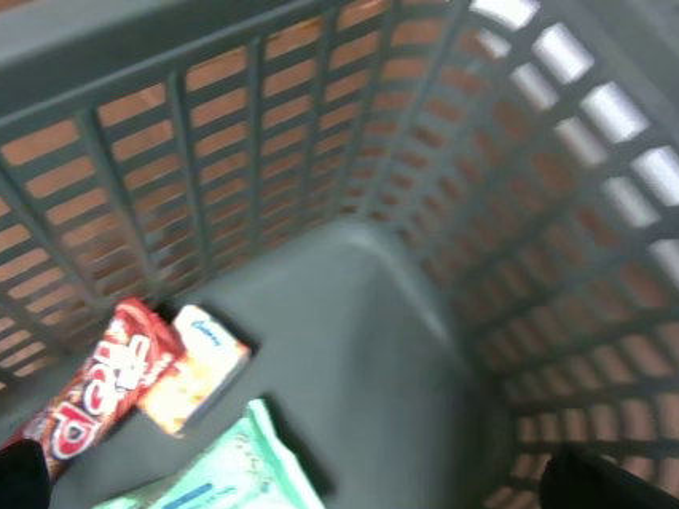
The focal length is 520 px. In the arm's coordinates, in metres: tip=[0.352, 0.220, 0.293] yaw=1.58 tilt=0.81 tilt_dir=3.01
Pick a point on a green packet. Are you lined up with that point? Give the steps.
Green packet: at (241, 495)
Going straight down, the gripper lands at: (235, 472)
Gap right in the picture ≈ 0.004 m
Gap up in the picture ≈ -0.013 m
Picture right, in the arm's axes = (cos(yaw), sin(yaw)) = (cos(1.58), sin(1.58)) = (-0.009, 1.000)
Picture up, in the arm's axes = (-sin(yaw), cos(yaw)) = (-1.000, -0.009)
Move = gap right * picture right + gap up * picture up = 0.004 * (-0.009, 1.000) + (-0.013) * (-1.000, -0.009) = (0.013, 0.004) m
Goal = tip + move = (0.352, 0.220) + (0.013, 0.004) = (0.365, 0.224) m
Distance to move = sqrt(0.013^2 + 0.004^2) = 0.014 m
Lined up (within 0.02 m)? 0.014 < 0.02, so yes
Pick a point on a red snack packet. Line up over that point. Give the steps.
Red snack packet: at (137, 350)
Going straight down, the gripper lands at: (235, 472)
Gap right in the picture ≈ -0.065 m
Gap up in the picture ≈ 0.073 m
Picture right, in the arm's axes = (cos(yaw), sin(yaw)) = (cos(1.58), sin(1.58)) = (-0.009, 1.000)
Picture up, in the arm's axes = (-sin(yaw), cos(yaw)) = (-1.000, -0.009)
Move = gap right * picture right + gap up * picture up = -0.065 * (-0.009, 1.000) + 0.073 * (-1.000, -0.009) = (-0.072, -0.066) m
Goal = tip + move = (0.352, 0.220) + (-0.072, -0.066) = (0.280, 0.154) m
Distance to move = sqrt((-0.072)^2 + (-0.066)^2) = 0.098 m
Lined up before the move (within 0.02 m)? 0.098 >= 0.02, so no
